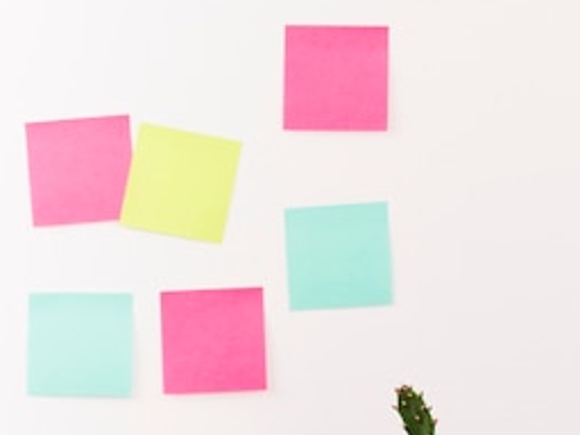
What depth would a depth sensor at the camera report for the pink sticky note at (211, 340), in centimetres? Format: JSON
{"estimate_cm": 139}
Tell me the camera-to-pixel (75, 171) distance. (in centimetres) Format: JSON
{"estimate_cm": 139}
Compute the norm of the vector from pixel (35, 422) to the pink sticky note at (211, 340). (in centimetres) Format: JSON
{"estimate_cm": 10}
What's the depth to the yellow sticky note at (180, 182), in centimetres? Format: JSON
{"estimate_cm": 139}
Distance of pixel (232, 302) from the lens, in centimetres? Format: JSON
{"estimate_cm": 139}
